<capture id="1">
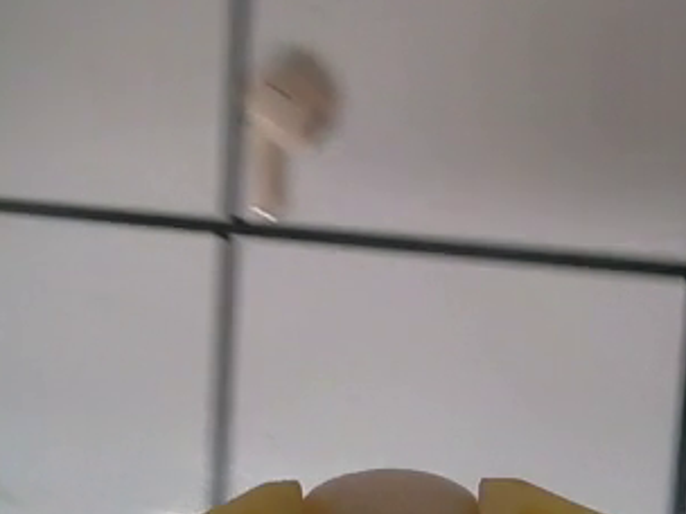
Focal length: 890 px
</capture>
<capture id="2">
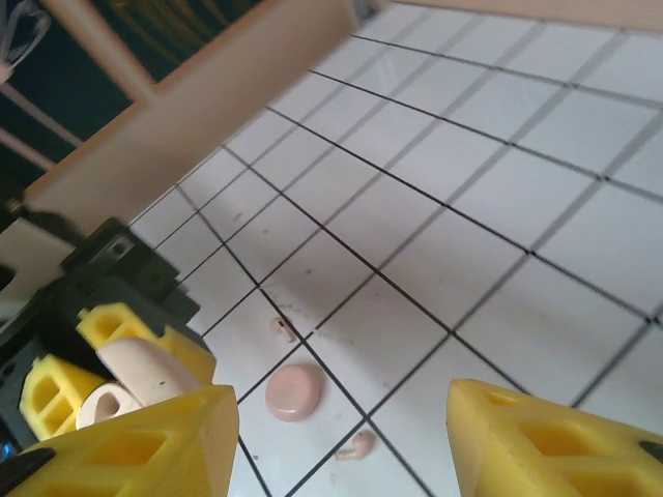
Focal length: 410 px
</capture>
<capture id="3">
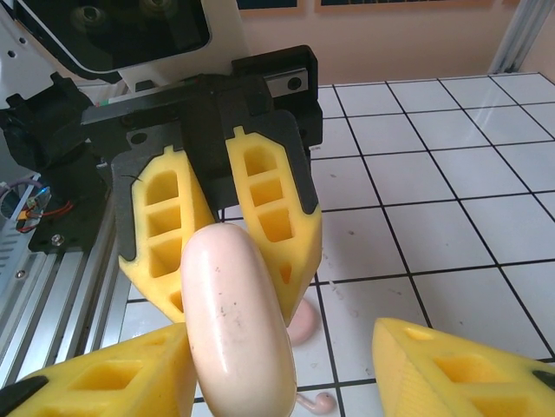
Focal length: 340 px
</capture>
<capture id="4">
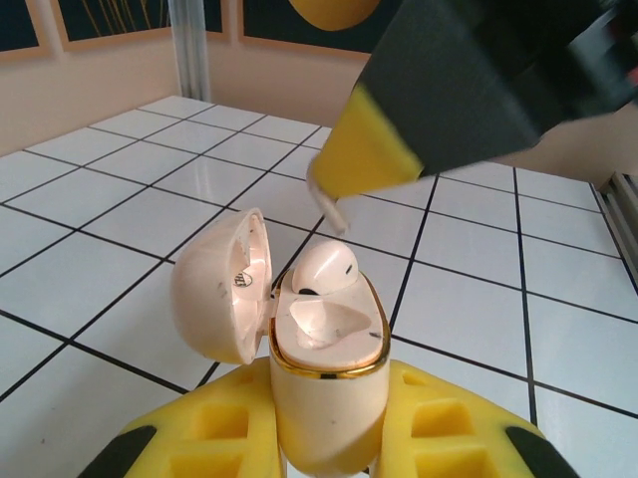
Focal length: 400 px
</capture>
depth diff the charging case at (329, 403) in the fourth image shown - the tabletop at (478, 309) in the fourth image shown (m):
-0.26
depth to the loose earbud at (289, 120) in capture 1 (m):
0.19
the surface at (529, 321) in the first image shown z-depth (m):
0.18
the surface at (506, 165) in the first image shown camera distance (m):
0.18
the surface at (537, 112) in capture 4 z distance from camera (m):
0.11
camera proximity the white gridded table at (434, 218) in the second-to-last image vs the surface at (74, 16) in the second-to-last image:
surface at (74, 16) in the second-to-last image
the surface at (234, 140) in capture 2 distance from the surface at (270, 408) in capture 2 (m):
0.46
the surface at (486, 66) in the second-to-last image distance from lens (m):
0.72
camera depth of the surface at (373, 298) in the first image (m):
0.19
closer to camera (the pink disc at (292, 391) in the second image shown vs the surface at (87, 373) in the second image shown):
surface at (87, 373) in the second image shown
